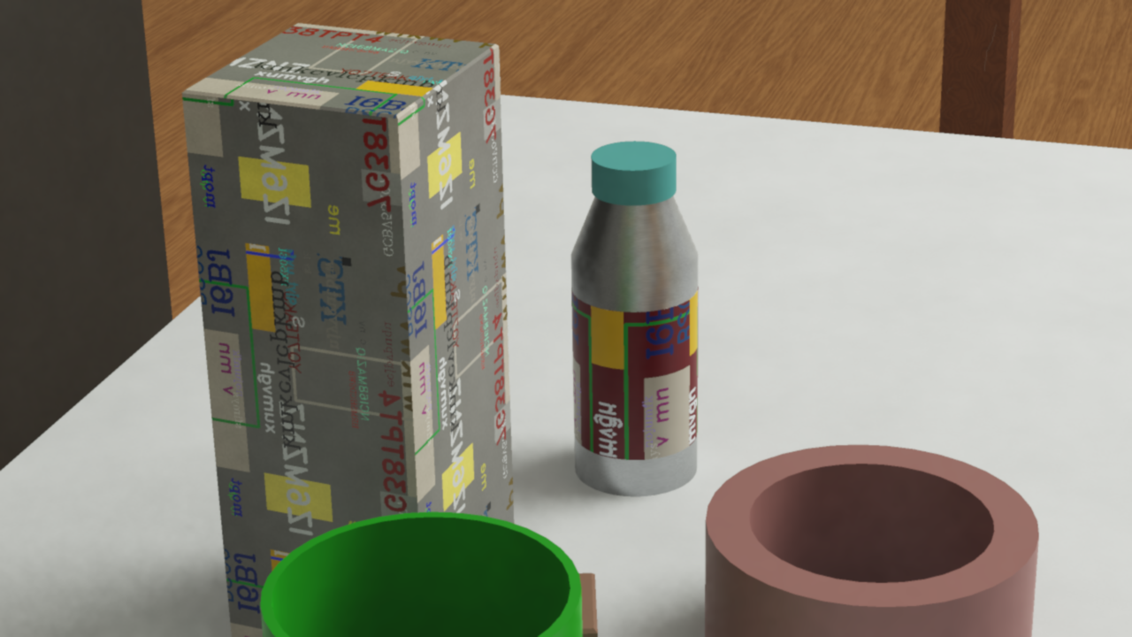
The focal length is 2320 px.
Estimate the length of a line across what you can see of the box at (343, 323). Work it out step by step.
True span ≈ 9.8 cm
Edges: (204, 336), (507, 309)
Span in the image = √((507 − 204)² + (336 − 309)²) = 304 px
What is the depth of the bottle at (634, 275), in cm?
84.5
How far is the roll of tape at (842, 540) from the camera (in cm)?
71.3
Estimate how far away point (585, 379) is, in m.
0.831
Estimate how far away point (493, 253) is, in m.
0.729
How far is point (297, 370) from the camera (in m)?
0.698
